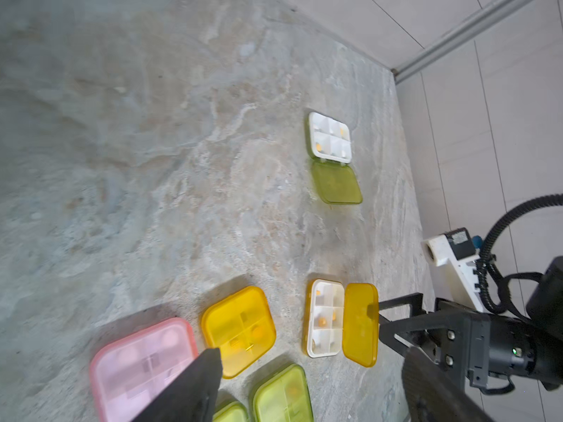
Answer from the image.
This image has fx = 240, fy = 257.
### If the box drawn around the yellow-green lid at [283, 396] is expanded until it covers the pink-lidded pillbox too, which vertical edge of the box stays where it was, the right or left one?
right

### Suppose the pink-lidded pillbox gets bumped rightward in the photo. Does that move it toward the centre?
yes

